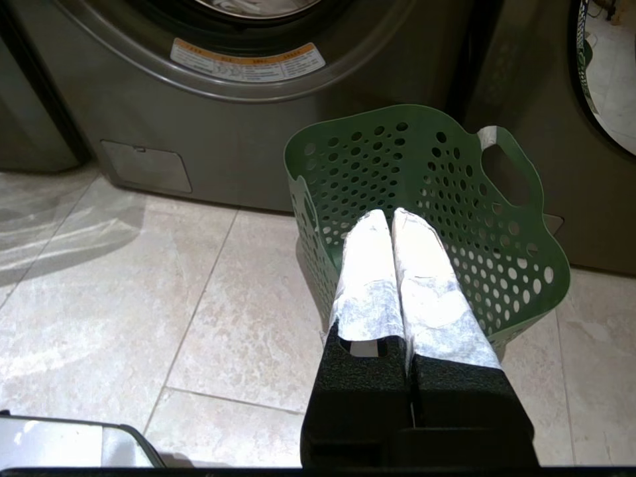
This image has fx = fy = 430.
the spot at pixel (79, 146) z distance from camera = 0.98 meters
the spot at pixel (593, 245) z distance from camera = 0.77 meters
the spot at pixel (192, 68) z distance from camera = 0.70 meters
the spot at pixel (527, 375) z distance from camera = 0.71 meters
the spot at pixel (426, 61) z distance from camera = 0.60 meters
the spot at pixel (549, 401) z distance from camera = 0.69 meters
